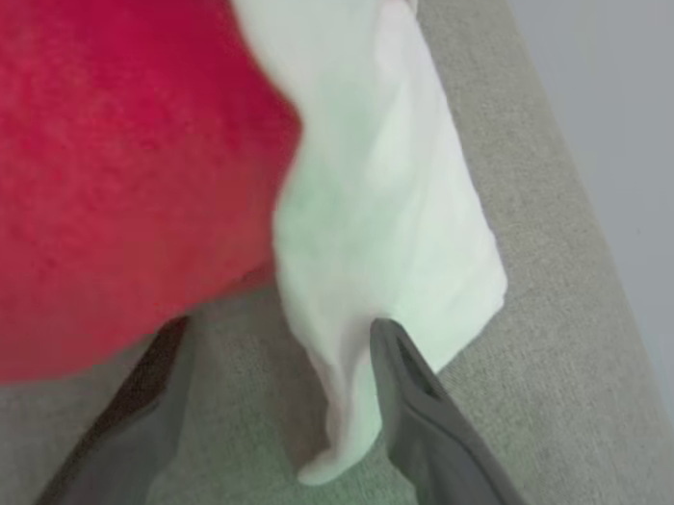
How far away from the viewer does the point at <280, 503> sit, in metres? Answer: Approx. 0.130 m.
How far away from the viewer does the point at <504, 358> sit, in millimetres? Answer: Approx. 159 mm.
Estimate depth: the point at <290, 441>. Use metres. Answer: Approx. 0.135 m.
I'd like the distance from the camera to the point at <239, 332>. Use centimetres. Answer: Approx. 13.3 cm.
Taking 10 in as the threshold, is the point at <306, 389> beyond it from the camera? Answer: No.
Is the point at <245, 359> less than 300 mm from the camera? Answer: Yes.
